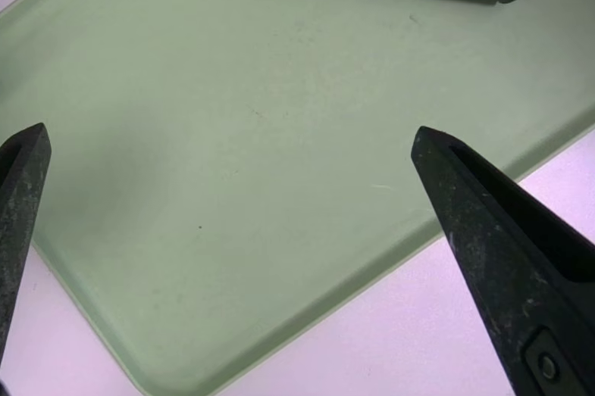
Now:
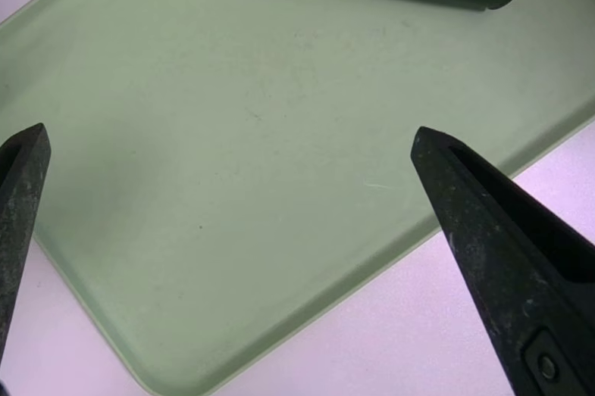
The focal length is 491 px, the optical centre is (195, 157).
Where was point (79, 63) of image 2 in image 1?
[75, 59]
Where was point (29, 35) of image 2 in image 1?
[23, 29]
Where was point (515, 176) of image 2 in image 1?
[526, 175]
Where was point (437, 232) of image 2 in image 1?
[441, 232]
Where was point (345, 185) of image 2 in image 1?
[348, 185]
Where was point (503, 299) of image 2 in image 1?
on the gripper
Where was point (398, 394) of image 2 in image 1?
out of view
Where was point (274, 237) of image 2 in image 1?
[275, 238]
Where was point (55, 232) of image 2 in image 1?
[51, 232]
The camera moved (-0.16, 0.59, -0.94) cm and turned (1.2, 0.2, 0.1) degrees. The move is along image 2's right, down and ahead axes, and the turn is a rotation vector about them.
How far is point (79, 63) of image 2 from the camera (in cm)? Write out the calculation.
In image 1: (75, 59)
Lens distortion: small
With the camera's turn undone = (75, 59) rotated by (-1.2, -0.2, -0.1) degrees = (73, 70)
Shift in y = 70 - 63 = 7 px, too small to triangulate
Depth by eye ≈ 32.4 cm
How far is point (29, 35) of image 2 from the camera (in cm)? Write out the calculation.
In image 1: (23, 29)
Lens distortion: small
With the camera's turn undone = (23, 29) rotated by (-1.2, -0.2, -0.1) degrees = (22, 40)
Shift in x = 22 - 29 = -7 px, too small to triangulate
Depth by eye ≈ 32.6 cm
